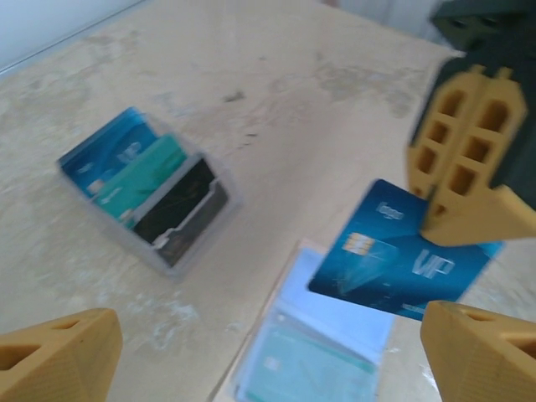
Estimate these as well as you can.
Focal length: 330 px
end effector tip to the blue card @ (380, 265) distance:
2.6 in
